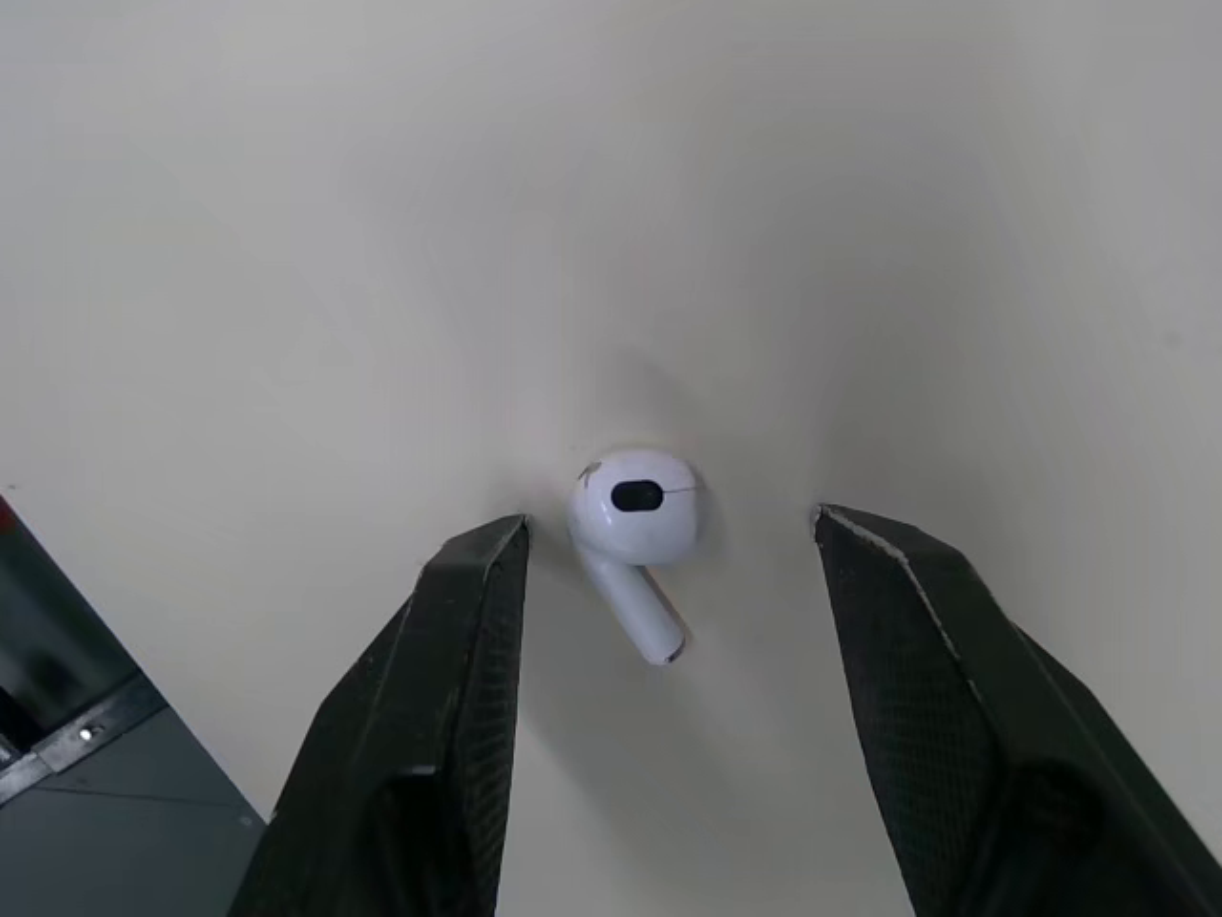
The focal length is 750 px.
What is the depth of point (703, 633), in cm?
10.7
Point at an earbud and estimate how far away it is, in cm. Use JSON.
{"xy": [634, 514], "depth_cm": 9.7}
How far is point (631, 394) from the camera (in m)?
0.10
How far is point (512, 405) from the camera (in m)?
0.10
